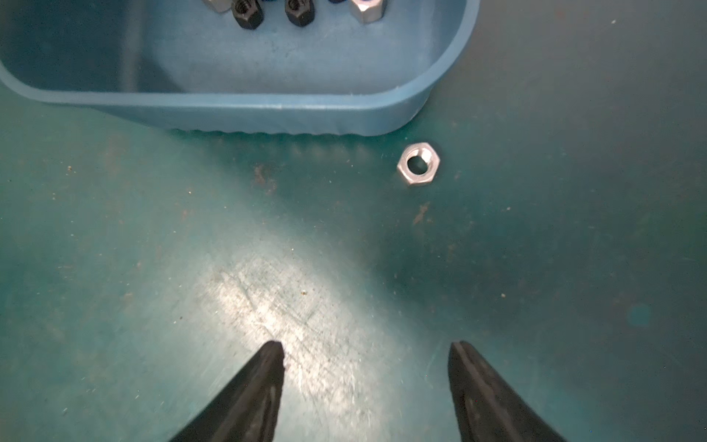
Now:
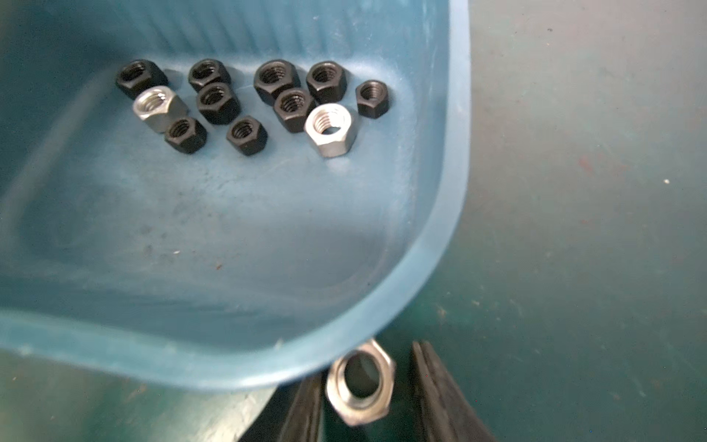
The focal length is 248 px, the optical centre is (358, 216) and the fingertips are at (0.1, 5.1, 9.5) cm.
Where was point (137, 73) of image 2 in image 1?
out of view
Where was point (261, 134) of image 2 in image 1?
[311, 5]
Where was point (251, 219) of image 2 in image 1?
[318, 78]
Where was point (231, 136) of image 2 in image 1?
[289, 8]
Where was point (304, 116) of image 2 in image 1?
out of view
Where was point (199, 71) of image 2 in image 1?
out of view
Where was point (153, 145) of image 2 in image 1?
[219, 25]
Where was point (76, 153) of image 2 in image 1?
[155, 38]
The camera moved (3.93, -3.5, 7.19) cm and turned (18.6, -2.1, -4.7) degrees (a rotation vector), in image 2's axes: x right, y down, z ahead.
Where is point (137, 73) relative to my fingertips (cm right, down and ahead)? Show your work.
In image 1: out of view, so can't triangulate
Depth ≈ 16.8 cm
Right of the camera ≈ -15.1 cm
Down from the camera ≈ -9.1 cm
Offset = (right, down, depth) - fingertips = (-15.1, -9.1, 16.8) - (0.1, 5.1, 9.5) = (-15.2, -14.2, 7.3) cm
Between the fingers? no
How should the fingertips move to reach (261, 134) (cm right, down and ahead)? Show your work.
In image 1: (311, 5)
Lens distortion: small
Corrected for the turn = (311, 5) rotated by (-18.6, 2.1, 4.7) degrees = (339, 115)
Shift in x = 339 - 261 = 78 px
Pixels from centre = 339 - 358 = -19 px
Depth = (focal length · move right - pixels from centre · move ahead) / shift = (248 · 3.93 - (-19) · 7.19) / 78 = (974.64 - (-136.61)) / 78 = 1111.25 / 78 = 14.2 cm
Right of the camera ≈ -5.6 cm
Down from the camera ≈ -4.4 cm
Offset = (right, down, depth) - fingertips = (-5.6, -4.4, 14.2) - (0.1, 5.1, 9.5) = (-5.7, -9.5, 4.7) cm
Between the fingers? no
